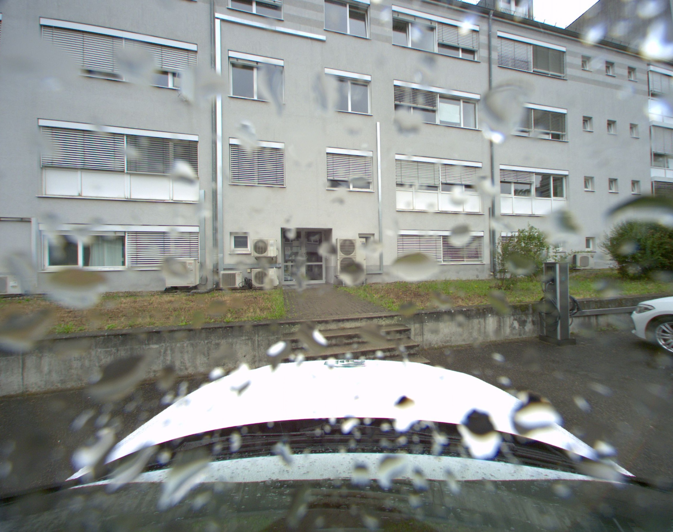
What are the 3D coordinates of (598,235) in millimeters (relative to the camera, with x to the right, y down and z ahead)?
(13229, -1475, 12926)

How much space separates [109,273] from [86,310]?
390 centimetres

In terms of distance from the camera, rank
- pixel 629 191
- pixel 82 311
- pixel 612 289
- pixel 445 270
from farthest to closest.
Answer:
pixel 629 191 > pixel 445 270 > pixel 612 289 > pixel 82 311

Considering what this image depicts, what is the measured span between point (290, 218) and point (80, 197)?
21.1ft

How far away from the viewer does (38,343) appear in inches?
123

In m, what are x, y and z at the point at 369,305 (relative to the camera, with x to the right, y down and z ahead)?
(0.56, 0.81, 5.02)

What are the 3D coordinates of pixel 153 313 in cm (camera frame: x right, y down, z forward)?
(-334, 86, 448)

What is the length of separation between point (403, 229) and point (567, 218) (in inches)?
351

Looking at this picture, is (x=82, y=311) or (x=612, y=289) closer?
(x=82, y=311)

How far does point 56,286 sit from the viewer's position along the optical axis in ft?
24.8

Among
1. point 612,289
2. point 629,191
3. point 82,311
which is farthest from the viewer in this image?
point 629,191

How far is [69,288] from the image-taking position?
7.65m

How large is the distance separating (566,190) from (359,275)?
11.9 metres

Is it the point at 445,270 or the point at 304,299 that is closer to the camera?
the point at 304,299

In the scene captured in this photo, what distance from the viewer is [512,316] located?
4867mm

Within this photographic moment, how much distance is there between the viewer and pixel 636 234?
8.28m

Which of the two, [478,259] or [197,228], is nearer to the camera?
[197,228]

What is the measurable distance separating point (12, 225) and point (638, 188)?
1057 inches

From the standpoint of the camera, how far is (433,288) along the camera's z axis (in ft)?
24.4

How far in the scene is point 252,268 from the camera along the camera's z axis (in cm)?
891

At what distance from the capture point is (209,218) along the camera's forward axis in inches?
338

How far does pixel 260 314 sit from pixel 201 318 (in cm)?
89

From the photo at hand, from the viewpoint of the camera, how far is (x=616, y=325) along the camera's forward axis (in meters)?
5.49
